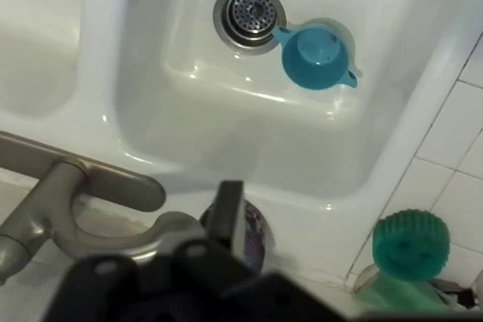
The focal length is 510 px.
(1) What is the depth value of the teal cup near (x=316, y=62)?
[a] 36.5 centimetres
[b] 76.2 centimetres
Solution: b
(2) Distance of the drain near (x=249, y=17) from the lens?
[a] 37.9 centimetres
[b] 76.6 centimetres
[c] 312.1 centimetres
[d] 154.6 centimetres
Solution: b
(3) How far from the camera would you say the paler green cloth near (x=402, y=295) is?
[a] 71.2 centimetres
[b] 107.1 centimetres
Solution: a
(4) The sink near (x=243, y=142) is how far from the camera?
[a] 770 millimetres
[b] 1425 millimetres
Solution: a
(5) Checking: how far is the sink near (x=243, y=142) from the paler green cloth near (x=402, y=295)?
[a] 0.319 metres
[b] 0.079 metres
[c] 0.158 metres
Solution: a
